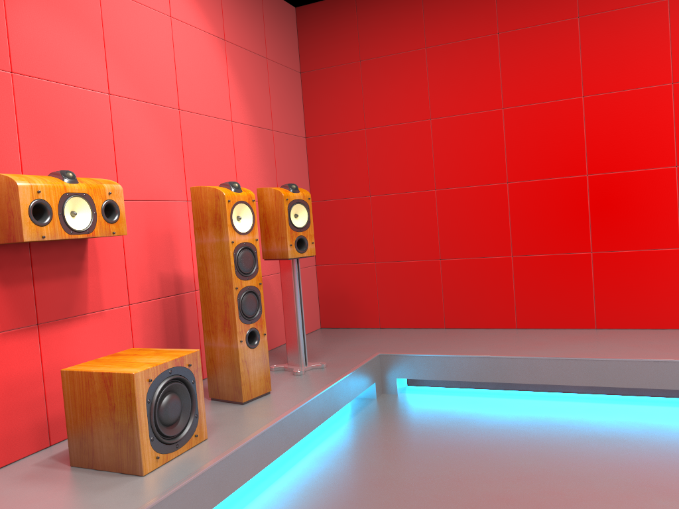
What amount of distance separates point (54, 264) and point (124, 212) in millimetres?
354

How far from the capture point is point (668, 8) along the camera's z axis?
139 inches

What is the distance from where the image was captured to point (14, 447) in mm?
2239

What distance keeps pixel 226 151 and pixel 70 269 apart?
137 cm

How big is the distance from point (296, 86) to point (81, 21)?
2028mm

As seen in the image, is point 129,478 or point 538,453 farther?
point 538,453

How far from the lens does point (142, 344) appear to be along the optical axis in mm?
2879

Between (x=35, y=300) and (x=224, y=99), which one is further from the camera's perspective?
(x=224, y=99)

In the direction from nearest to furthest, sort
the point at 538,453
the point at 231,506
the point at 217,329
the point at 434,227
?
the point at 231,506
the point at 538,453
the point at 217,329
the point at 434,227

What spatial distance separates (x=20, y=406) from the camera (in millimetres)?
2269

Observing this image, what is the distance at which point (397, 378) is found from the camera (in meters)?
3.56

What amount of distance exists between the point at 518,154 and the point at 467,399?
1.67 meters

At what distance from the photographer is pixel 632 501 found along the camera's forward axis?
208cm

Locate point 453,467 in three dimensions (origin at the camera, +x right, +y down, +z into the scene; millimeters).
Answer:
(482, 898, 2477)

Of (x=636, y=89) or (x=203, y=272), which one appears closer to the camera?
(x=203, y=272)

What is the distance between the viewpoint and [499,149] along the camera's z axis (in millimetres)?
3985

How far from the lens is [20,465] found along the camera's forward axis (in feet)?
7.22

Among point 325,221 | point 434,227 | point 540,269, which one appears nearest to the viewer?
point 540,269

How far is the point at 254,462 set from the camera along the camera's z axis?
2.31 metres

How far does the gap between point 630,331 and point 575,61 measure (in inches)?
68.6

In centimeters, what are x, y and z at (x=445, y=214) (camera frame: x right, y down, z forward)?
(76, -28, 417)

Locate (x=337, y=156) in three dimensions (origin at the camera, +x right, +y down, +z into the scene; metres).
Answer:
(-0.02, -0.75, 4.48)

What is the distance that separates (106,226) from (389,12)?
2.77 m
